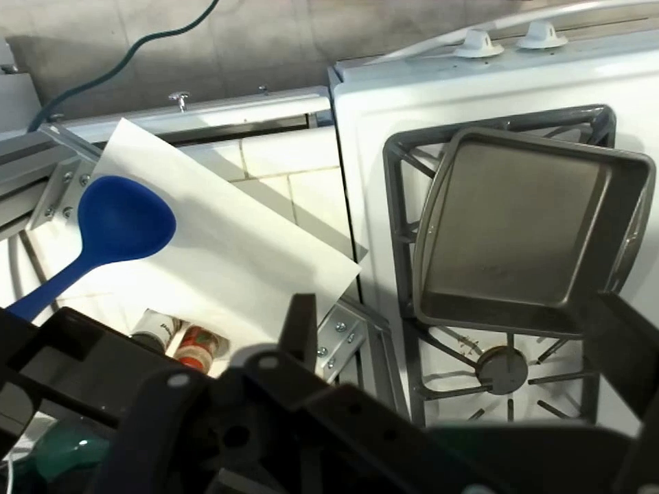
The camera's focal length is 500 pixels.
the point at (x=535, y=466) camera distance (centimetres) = 8
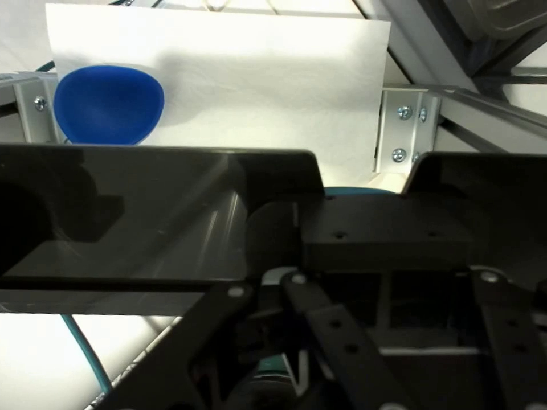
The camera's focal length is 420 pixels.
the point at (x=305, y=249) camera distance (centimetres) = 14
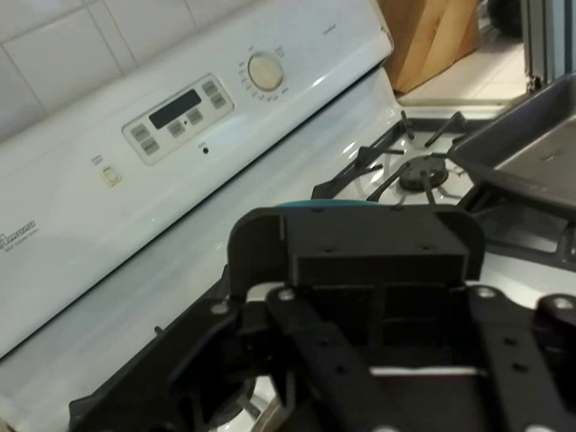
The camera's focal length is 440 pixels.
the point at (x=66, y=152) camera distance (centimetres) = 48
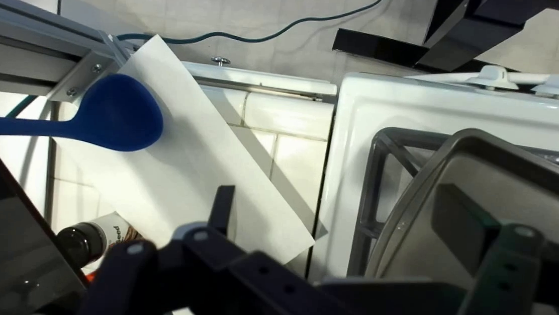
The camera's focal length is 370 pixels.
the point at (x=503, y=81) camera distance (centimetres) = 44
